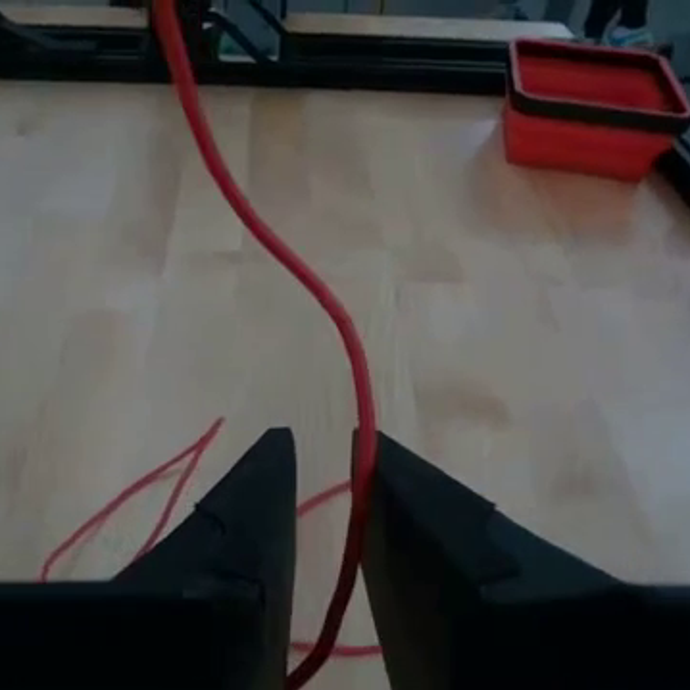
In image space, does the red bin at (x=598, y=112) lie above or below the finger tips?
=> In the photo, the red bin at (x=598, y=112) is above the finger tips.
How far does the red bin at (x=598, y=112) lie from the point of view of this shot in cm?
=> Depth: 40.0 centimeters.
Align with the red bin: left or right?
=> Should be right.
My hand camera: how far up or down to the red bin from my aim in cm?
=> Looks like 5.8 centimeters up.
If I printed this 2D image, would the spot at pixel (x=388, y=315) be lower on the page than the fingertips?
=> No.
